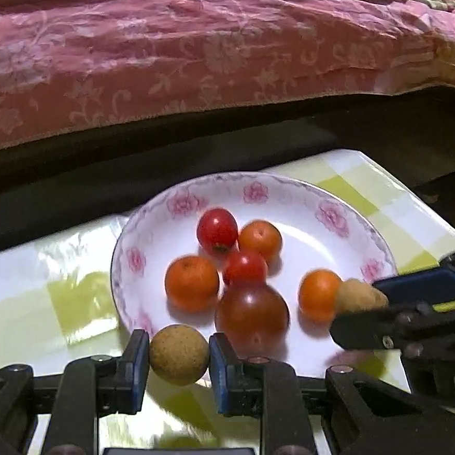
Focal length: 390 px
If the plate at pixel x=323, y=231 were pushed sideways toward the image's nearest edge, would it go left or right?
Answer: Right
Would nudging the small orange tomato at pixel x=320, y=285 rightward in the camera's view give it more room from the dark red round fruit at pixel x=216, y=231?
Answer: Yes
